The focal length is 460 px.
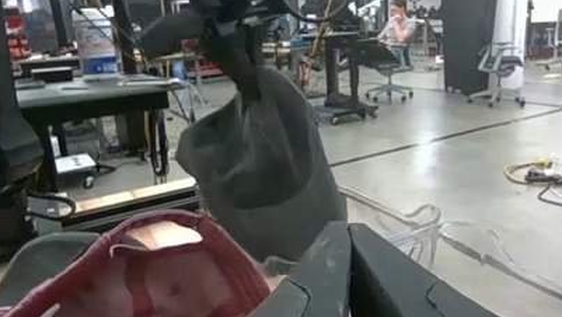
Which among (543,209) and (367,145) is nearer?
(543,209)

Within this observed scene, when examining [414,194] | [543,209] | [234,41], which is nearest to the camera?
[234,41]

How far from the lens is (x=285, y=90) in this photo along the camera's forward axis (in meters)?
0.492

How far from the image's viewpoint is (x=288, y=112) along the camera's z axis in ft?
1.607

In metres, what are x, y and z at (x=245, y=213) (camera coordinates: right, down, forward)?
(-0.037, 0.059, 0.489)

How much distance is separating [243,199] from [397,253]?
0.408m

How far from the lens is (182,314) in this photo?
1.217 ft

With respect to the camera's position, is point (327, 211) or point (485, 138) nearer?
point (327, 211)

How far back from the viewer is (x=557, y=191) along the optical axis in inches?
110.41

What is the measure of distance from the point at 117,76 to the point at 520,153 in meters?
3.205

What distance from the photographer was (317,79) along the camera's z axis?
5.282 m

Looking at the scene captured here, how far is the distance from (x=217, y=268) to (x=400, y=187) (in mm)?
2839

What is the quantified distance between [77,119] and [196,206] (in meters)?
0.592

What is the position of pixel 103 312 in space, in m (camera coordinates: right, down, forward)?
(-0.134, 0.116, 0.349)

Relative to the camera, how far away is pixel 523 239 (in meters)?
2.317

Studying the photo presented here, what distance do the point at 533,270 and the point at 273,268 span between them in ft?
6.568

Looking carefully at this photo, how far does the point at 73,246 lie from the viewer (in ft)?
1.604

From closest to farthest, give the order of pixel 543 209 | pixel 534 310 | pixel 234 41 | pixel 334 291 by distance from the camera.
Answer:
pixel 334 291 < pixel 234 41 < pixel 534 310 < pixel 543 209

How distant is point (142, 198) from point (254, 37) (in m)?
0.374

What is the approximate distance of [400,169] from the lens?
3393 mm

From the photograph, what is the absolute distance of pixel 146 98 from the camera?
1221 millimetres

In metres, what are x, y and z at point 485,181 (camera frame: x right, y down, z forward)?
(1.415, 0.160, 3.073)

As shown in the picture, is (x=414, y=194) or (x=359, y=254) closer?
(x=359, y=254)
